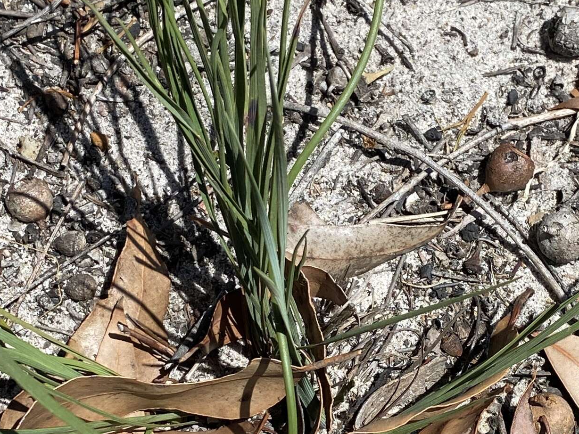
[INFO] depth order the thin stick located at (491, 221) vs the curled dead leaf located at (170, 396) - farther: the thin stick
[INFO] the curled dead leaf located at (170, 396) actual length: 9.2cm
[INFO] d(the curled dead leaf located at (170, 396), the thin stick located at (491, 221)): 16.5cm
